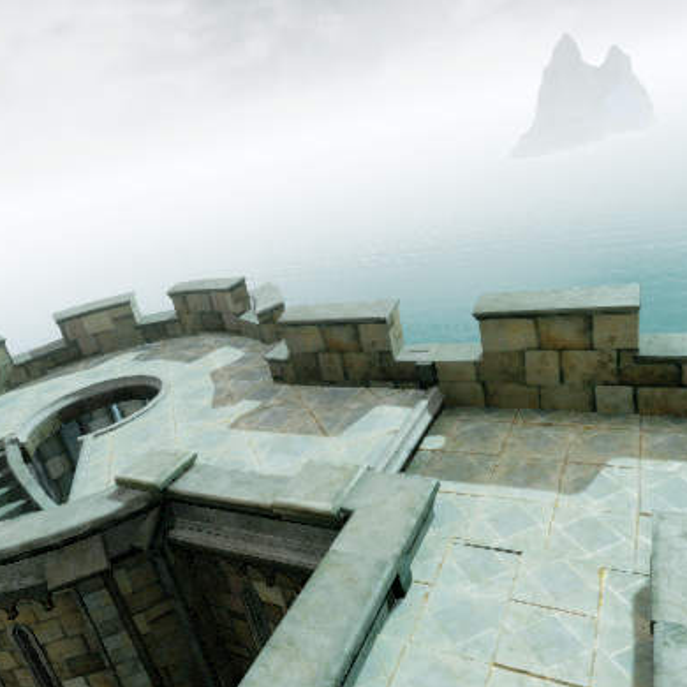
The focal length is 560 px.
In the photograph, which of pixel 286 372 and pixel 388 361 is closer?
pixel 388 361

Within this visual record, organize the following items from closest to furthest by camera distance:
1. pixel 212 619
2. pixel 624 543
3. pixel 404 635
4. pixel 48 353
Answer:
pixel 404 635
pixel 624 543
pixel 212 619
pixel 48 353

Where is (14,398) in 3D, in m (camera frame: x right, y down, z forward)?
(-8.76, 1.51, 14.75)

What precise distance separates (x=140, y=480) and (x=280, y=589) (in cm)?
279

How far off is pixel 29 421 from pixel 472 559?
433 inches

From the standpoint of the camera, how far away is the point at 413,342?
78292mm

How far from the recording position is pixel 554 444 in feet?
27.9

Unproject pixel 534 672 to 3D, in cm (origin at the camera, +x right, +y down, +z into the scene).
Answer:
(176, 305, 520)

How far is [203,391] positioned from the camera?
12.5 metres

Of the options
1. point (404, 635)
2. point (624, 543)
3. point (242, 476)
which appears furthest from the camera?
point (242, 476)

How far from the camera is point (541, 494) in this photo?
7505 mm

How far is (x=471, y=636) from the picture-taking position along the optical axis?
570cm

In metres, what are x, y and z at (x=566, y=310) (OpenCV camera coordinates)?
(3.35, -0.47, 8.60)

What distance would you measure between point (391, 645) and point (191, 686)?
20.8ft

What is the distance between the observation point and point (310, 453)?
9.03 meters

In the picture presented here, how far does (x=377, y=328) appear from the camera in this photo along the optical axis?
10.3 metres

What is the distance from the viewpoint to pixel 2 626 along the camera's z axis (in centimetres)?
894

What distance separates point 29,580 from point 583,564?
25.6ft

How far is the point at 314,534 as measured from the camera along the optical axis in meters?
7.74

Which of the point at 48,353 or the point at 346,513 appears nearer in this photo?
the point at 346,513

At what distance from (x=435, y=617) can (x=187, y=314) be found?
491 inches

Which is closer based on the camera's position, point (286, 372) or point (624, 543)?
point (624, 543)

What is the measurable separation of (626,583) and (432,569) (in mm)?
2045
